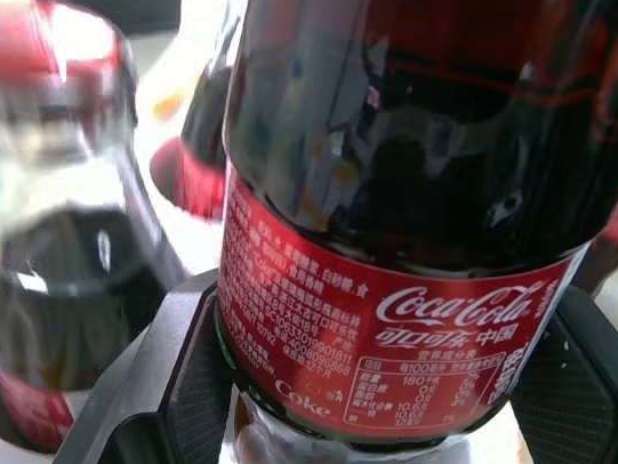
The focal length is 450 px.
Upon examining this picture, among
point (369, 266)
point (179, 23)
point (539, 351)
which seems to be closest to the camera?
point (369, 266)

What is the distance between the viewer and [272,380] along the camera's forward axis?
65 mm

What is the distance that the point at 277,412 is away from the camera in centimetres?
6.8

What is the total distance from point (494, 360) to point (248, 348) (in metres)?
0.035

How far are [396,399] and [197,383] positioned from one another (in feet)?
0.094

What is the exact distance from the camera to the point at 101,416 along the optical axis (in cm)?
5.9

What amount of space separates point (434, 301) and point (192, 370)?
35 millimetres

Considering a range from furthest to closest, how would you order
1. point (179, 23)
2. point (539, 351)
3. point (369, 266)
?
point (179, 23) → point (539, 351) → point (369, 266)

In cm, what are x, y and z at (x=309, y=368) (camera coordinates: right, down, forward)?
(0.0, 1.8, 6.0)

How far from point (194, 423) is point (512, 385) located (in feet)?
0.161

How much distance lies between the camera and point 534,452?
0.245 feet

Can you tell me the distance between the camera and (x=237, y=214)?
0.202 feet

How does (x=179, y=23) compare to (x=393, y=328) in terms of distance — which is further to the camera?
(x=179, y=23)

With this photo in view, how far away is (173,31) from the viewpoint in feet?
1.456

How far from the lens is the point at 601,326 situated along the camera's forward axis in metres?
0.068

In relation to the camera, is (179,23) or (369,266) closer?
(369,266)

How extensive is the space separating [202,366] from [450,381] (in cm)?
3.6

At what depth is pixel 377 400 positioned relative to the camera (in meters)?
0.059

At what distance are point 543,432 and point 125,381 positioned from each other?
65mm

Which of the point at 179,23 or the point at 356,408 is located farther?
the point at 179,23

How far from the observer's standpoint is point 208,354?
0.070 metres

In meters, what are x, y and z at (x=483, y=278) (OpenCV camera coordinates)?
(0.020, 0.005, 0.051)

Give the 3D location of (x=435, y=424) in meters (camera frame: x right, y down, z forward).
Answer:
(0.019, 0.028, 0.064)
